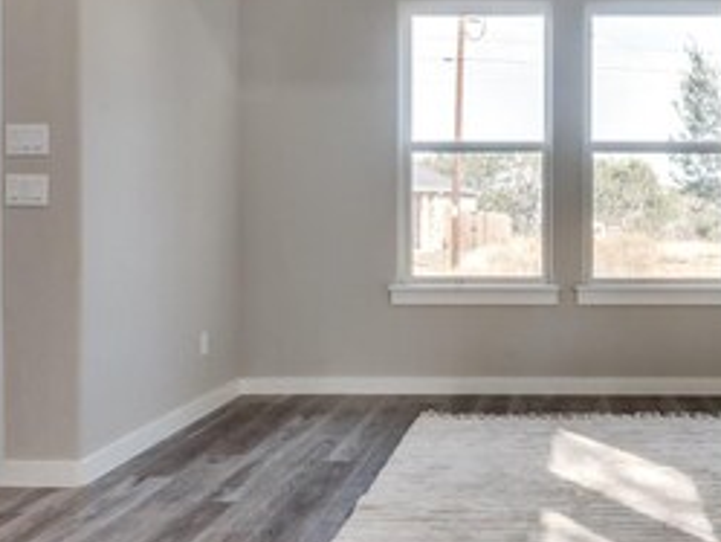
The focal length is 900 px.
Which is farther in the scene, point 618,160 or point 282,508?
point 618,160

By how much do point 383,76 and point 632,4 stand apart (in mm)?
1478

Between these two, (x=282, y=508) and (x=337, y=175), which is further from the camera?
(x=337, y=175)

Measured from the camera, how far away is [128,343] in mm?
4194

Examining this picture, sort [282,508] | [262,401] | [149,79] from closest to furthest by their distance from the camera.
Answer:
[282,508], [149,79], [262,401]

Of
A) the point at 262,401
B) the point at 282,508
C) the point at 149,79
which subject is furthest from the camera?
the point at 262,401

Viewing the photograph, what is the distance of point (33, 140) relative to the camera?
3.83 metres

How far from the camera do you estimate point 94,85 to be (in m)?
3.87

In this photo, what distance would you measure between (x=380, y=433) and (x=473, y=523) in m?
1.39

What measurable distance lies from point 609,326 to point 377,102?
6.03ft

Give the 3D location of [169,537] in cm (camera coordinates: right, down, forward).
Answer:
(-58, 86, 314)

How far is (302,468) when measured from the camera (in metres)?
3.84

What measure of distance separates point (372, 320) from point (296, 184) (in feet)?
2.93

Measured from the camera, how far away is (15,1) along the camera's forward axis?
382 cm

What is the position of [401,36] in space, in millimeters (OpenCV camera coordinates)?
(255, -1343, 5182)

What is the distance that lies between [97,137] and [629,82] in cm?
279

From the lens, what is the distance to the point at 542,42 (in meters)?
5.02

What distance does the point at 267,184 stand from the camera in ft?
17.7

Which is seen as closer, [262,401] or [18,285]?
[18,285]

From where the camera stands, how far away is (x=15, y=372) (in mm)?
3873

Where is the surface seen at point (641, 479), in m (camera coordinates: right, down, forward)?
(1.08, 0.81, 3.32)

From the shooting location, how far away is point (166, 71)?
4501mm

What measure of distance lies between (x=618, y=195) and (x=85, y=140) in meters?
2.75
